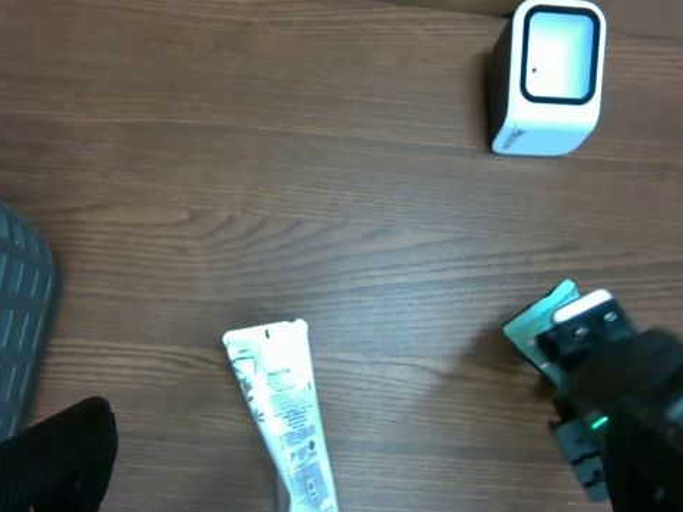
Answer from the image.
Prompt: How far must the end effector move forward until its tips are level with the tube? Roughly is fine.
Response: 24 cm

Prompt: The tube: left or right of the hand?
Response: left

